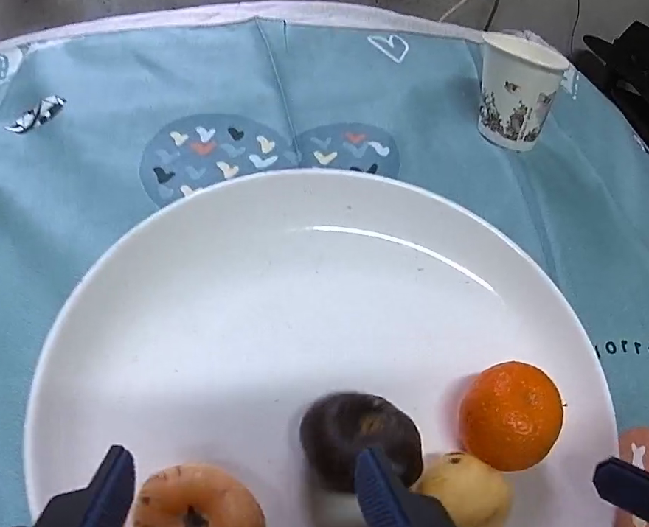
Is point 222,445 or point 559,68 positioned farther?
point 559,68

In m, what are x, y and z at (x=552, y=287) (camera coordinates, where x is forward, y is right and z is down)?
(0.213, 0.118, 0.008)

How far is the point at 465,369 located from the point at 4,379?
21.7cm

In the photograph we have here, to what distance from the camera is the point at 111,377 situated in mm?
164

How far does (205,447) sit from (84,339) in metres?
0.066

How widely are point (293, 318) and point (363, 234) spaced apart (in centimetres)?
5.9

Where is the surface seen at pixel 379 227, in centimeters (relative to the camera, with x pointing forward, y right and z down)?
(23.4, 2.9, -1.9)

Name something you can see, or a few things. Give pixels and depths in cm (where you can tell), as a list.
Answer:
- plate [244, 282]: 20.9 cm
- dark fruit [358, 441]

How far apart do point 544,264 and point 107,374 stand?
256 millimetres

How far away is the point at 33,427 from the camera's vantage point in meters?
0.128

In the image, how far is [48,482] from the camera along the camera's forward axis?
0.121m

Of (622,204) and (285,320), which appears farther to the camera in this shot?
(622,204)

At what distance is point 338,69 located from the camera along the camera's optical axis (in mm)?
358

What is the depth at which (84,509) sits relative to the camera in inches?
2.86

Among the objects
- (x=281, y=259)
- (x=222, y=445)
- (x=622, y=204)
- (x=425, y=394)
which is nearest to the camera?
(x=222, y=445)

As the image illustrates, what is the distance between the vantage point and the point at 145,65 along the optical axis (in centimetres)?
33.0

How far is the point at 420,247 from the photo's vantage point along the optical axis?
0.234 metres

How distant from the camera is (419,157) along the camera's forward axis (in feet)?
1.000
